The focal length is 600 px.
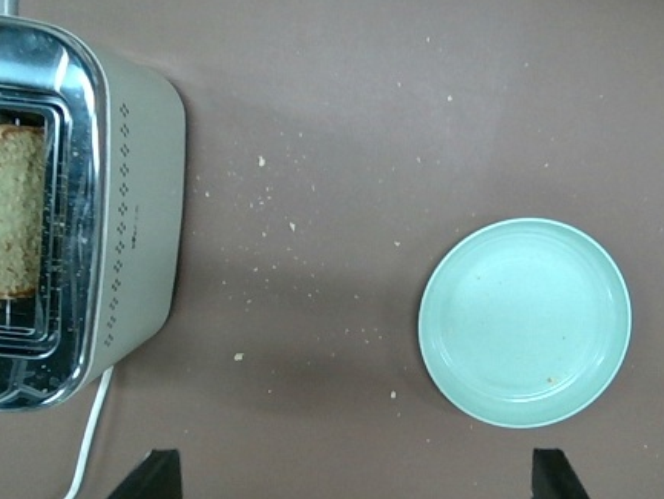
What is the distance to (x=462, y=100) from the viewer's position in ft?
1.748

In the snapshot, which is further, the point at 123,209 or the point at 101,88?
the point at 123,209

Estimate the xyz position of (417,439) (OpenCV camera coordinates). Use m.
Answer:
(0.084, 0.186, 0.578)

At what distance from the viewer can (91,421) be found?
0.587m

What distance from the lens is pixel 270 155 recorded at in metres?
0.551

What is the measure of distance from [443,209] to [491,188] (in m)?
0.049

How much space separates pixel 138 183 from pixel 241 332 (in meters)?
0.191

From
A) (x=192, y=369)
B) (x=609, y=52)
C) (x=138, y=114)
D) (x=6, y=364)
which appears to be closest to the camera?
(x=6, y=364)

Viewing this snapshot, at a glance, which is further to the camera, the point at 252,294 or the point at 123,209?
the point at 252,294

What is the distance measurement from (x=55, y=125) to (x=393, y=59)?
28.7cm

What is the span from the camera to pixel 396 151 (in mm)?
543

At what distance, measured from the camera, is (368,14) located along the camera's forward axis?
0.529m

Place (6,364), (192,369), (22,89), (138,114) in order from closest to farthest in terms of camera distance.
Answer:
(22,89) < (6,364) < (138,114) < (192,369)

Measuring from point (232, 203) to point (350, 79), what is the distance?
15.7 cm

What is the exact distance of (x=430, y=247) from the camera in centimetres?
55.3

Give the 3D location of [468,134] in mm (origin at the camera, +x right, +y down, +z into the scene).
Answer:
(126, -106, 536)

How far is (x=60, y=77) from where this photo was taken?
1.224ft

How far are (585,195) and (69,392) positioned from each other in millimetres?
451

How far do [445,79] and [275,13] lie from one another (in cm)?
16.4

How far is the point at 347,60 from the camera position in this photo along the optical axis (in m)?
0.535

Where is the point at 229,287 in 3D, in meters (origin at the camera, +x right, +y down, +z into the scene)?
(-0.095, 0.036, 0.570)

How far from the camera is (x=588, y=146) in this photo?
0.530 meters

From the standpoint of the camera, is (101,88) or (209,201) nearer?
(101,88)
